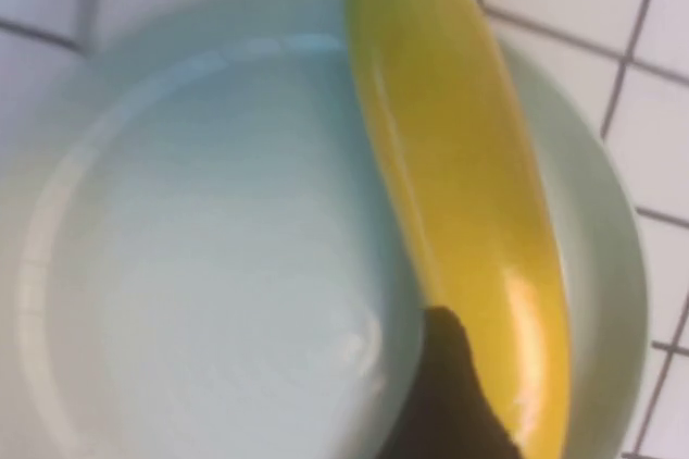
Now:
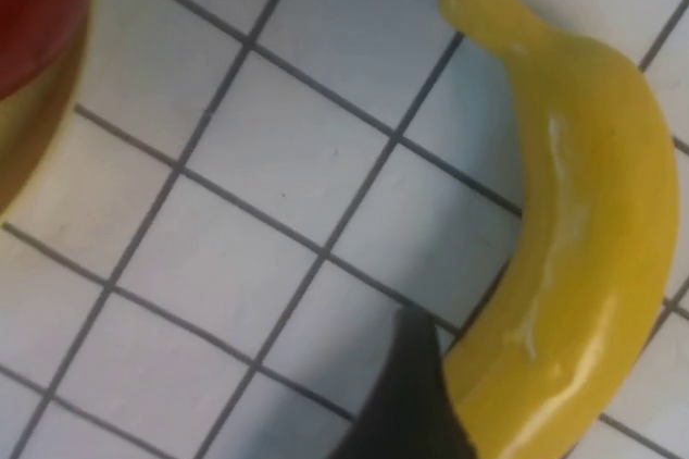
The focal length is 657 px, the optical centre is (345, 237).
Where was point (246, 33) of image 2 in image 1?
out of view
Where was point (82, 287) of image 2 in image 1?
out of view
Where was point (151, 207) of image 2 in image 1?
out of view
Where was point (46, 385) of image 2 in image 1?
out of view
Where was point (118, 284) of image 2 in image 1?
out of view
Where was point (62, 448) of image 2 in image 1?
out of view
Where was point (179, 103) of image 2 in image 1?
out of view
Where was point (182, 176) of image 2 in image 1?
out of view
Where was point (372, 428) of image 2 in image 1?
on the gripper
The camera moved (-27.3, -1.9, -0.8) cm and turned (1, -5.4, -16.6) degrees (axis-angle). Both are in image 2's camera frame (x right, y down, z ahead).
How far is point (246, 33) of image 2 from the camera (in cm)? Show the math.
In image 1: out of view, so can't triangulate
Depth by eye ≈ 20.0 cm
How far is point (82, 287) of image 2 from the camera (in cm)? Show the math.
In image 1: out of view, so can't triangulate
Depth by eye ≈ 21.0 cm
